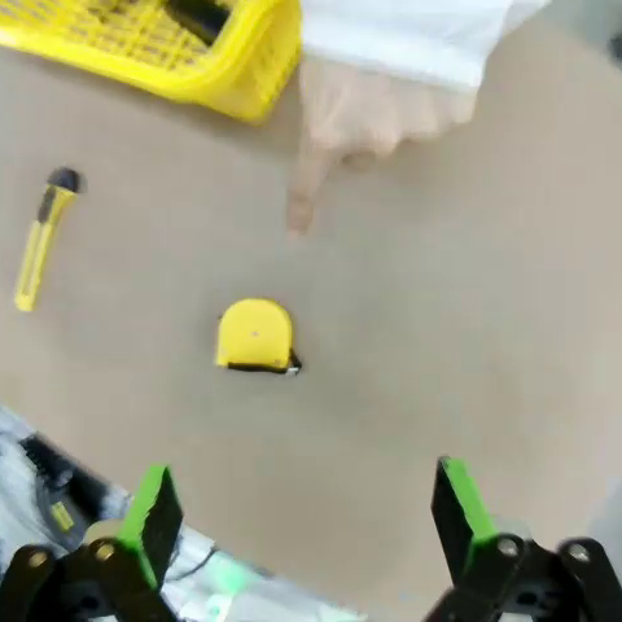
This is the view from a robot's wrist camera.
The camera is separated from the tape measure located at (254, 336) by 36.9 cm.
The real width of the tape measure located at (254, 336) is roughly 6.0 cm.
